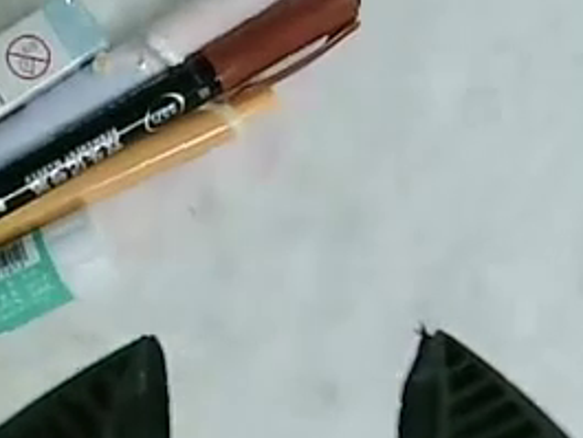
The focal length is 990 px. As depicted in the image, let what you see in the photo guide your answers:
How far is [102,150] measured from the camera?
242 mm

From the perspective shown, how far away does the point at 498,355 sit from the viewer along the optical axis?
10.44 inches

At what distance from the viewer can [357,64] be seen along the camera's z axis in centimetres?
25.4

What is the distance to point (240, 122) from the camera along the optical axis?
0.821 feet

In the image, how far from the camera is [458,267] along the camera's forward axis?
262mm

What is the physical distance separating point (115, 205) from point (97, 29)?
0.044 meters

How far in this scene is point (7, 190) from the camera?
240 millimetres

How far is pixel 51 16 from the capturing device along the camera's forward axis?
0.794 ft

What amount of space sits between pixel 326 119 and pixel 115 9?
0.060 meters

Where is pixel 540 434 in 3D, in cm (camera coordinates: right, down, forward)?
(2.8, 2.4, 11.4)

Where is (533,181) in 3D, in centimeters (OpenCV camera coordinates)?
(6.3, -1.0, 26.2)

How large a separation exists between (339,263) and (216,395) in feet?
0.154

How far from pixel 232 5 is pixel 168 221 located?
0.057m

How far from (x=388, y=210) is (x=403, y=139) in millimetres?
19

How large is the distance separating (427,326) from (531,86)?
6.8 centimetres

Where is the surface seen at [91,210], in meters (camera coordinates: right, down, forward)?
(-0.051, -0.002, 0.249)

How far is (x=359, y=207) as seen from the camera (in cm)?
25.7

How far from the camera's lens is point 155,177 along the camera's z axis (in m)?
0.250
